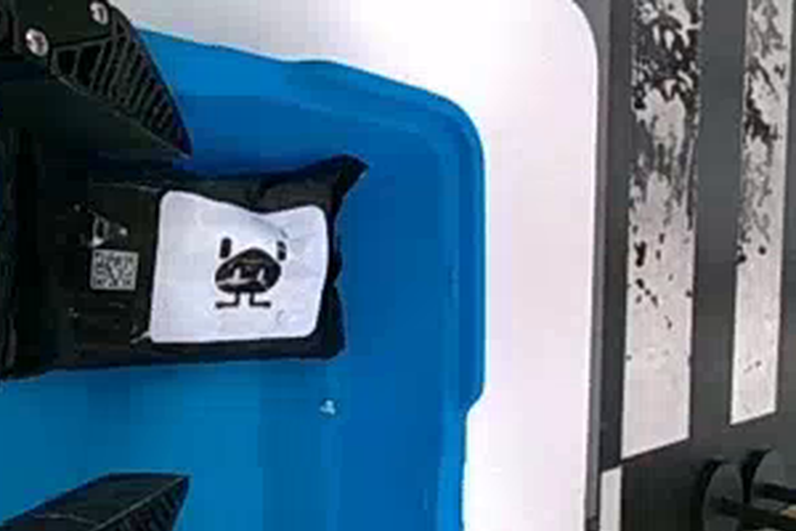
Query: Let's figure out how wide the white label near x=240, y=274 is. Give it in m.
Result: 0.062 m.
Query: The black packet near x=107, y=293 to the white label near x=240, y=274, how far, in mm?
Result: 44 mm.
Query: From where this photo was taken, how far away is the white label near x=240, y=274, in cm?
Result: 20.8 cm.
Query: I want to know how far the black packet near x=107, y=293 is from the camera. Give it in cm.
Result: 18.7 cm.
